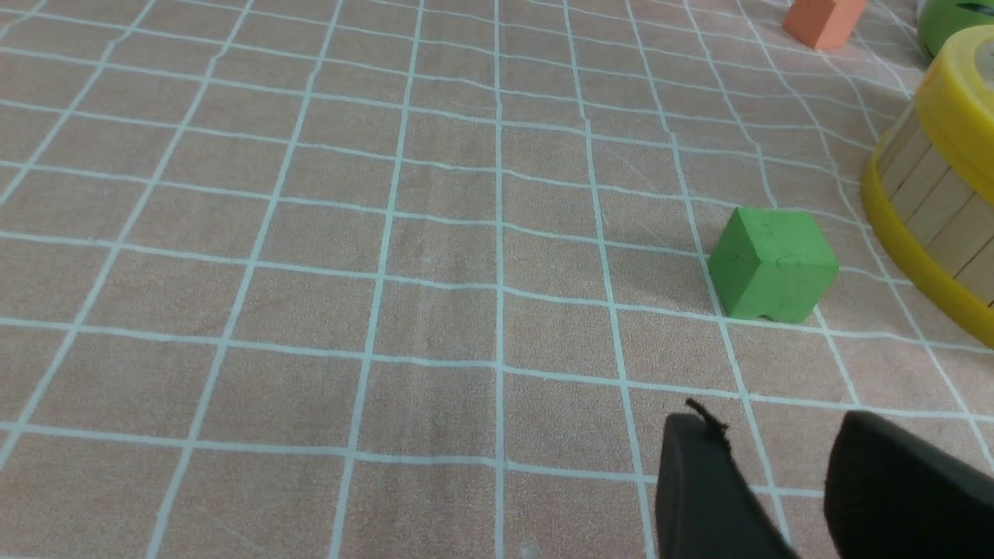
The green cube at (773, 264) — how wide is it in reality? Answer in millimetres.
52 millimetres

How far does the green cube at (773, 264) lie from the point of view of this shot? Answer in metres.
0.262 metres

